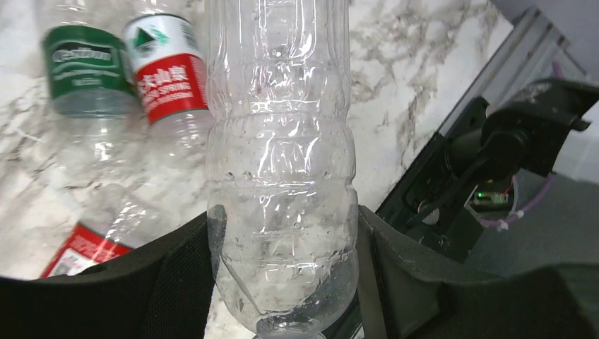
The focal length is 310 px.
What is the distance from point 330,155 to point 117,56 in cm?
24.8

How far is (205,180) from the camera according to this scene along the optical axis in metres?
0.31

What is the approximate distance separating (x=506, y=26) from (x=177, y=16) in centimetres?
48.2

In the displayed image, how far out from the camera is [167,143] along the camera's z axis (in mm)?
307

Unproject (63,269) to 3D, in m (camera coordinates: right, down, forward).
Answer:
(-0.170, 0.068, 0.215)

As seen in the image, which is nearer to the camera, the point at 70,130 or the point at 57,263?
the point at 57,263

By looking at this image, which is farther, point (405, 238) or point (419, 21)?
point (419, 21)

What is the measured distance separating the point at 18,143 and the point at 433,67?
472 millimetres

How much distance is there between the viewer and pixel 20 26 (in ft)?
0.94

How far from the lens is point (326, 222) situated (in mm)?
103

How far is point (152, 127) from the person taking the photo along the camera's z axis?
26.2 centimetres

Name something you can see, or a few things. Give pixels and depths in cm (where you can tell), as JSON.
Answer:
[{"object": "clear bottle", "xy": [281, 176]}, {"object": "marble counter", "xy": [424, 85], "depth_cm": 40.8}, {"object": "red-labelled bottle", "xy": [166, 74], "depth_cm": 25.5}, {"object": "green-labelled bottle", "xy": [88, 67], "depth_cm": 24.0}]

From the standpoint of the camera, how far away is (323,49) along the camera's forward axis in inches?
4.29

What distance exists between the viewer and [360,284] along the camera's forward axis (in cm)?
12.4

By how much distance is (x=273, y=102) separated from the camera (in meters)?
0.10

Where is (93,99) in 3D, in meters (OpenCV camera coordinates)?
(-0.165, -0.058, 0.239)

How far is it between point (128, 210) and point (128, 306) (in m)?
0.20

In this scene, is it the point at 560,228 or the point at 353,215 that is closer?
the point at 353,215
